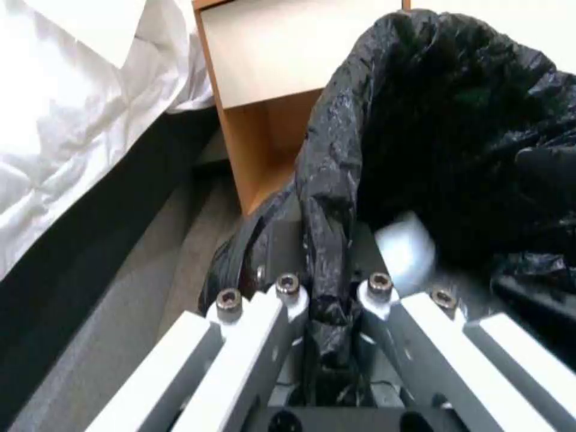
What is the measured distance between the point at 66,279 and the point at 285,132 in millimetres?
729

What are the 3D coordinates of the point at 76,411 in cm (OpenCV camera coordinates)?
(-26.8, 18.8, 36.9)

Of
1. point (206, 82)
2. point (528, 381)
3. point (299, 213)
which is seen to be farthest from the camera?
point (206, 82)

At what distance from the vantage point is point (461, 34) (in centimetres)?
14.9

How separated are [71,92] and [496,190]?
415 millimetres

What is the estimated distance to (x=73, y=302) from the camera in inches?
15.02

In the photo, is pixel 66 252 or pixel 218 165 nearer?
pixel 66 252

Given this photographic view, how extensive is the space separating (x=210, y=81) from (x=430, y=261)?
53.6 centimetres

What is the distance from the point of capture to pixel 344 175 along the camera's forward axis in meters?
0.108

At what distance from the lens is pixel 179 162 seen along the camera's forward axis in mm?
639

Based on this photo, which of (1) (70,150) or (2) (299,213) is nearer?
(2) (299,213)

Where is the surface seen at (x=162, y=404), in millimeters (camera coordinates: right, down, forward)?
(-27, 31, 64)

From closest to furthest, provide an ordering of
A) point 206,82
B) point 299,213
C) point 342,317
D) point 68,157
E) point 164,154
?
point 342,317 → point 299,213 → point 68,157 → point 164,154 → point 206,82

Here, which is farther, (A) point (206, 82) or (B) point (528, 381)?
(A) point (206, 82)

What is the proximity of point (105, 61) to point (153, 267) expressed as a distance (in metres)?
0.344

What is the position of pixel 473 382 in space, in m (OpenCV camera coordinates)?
(0.039, 0.026, 0.061)

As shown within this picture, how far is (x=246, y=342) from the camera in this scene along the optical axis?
0.075m

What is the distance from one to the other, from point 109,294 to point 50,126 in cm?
21.9

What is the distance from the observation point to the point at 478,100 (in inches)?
6.67

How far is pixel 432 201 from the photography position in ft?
0.662

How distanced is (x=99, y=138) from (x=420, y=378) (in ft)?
1.376

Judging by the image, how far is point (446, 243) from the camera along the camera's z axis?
8.21 inches

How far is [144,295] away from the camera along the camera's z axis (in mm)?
557
